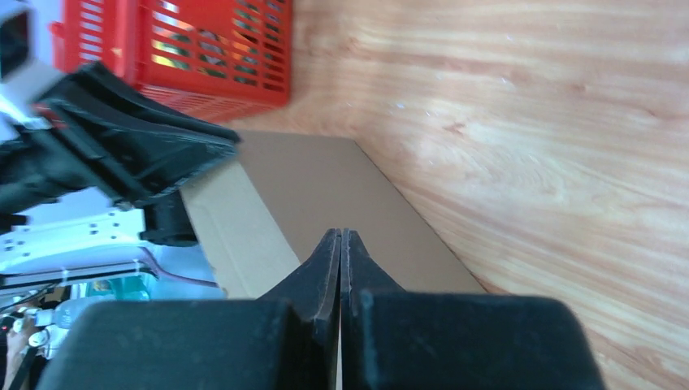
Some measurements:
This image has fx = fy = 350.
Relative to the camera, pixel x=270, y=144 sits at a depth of 34 centimeters.
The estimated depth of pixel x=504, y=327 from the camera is 3 centimeters.
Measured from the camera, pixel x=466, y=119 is 36 centimeters away.
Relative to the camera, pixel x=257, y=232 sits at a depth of 26 centimeters.
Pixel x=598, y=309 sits 28 centimeters from the camera.
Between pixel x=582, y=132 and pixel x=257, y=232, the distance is 28 centimeters.
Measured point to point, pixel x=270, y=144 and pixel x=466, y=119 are 20 centimeters apart.
